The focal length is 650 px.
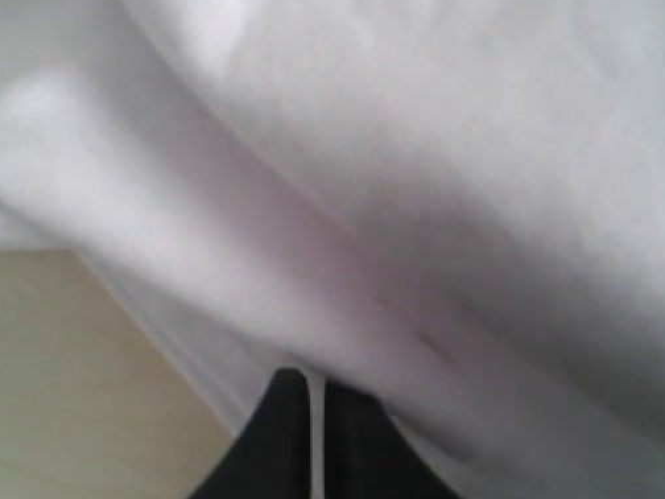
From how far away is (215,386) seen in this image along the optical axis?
161mm

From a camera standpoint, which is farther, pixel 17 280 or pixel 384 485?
pixel 17 280

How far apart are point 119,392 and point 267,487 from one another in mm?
105

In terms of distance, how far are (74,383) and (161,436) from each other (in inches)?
1.15

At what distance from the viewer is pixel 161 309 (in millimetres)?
161

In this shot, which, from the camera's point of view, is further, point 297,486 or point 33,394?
point 33,394

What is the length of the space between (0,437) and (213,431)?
0.220 feet

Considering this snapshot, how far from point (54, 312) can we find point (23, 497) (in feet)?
0.17

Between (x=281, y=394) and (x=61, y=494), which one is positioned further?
(x=61, y=494)

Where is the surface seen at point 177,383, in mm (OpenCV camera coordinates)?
(-40, 34, 166)

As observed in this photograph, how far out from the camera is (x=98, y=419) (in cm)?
17.3

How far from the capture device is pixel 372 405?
0.332 ft

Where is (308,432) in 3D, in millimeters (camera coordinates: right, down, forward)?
(-4, 27, 96)

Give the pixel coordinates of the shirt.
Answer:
[486, 123]

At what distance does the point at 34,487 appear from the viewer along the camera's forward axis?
180 millimetres

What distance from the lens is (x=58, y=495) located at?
0.18 metres

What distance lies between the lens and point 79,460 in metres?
0.18

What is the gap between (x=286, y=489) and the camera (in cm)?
7.9
